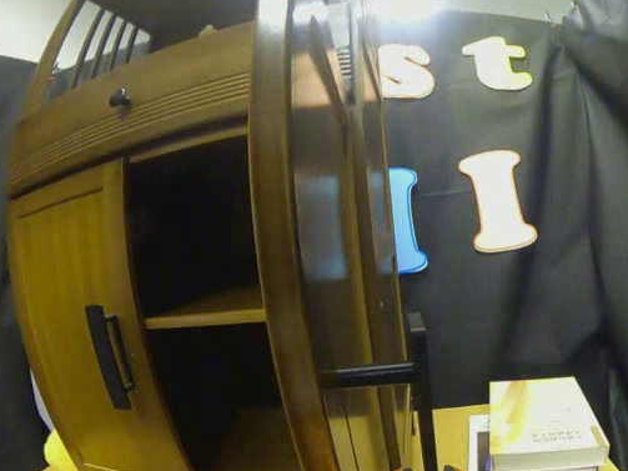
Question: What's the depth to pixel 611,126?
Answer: approximately 80.4 cm

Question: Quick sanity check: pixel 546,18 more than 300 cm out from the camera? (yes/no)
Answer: no

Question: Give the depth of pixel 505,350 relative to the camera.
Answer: approximately 98.8 cm

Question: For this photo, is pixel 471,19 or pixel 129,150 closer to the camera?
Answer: pixel 129,150

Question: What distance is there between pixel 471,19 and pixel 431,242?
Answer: approximately 98.2 cm

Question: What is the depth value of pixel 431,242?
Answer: approximately 106.7 cm

